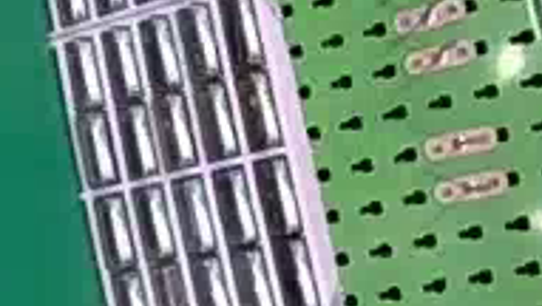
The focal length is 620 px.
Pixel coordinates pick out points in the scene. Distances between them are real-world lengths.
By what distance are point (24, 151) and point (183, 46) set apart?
0.591 feet

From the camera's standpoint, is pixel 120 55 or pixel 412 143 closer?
pixel 120 55

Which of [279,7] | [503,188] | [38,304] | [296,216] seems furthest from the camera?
[279,7]

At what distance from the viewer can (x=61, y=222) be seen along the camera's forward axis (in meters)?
0.57

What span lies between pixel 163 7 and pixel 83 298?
0.30 meters

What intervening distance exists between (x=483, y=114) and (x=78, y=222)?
453mm

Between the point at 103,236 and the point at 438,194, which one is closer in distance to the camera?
the point at 103,236

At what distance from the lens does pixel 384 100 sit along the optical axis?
2.352 feet

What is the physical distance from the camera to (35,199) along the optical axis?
21.41 inches

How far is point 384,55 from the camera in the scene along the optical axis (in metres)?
0.72

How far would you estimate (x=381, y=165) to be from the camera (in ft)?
2.34

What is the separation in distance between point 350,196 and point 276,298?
18.5cm

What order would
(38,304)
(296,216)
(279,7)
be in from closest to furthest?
(38,304), (296,216), (279,7)

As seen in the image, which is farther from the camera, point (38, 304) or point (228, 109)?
point (228, 109)

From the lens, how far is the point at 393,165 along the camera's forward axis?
0.71 meters

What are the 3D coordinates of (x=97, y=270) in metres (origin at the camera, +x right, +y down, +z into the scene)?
(-0.177, 0.120, 0.612)

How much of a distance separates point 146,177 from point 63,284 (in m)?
0.13

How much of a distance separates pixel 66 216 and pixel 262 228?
0.19m

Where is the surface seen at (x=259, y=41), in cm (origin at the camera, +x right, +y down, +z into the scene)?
(-1.2, -10.5, 58.1)

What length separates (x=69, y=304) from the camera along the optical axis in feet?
1.84

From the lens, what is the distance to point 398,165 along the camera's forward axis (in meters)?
0.71

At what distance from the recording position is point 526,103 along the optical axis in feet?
2.26

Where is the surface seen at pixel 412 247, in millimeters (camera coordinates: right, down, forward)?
(159, 108, 704)
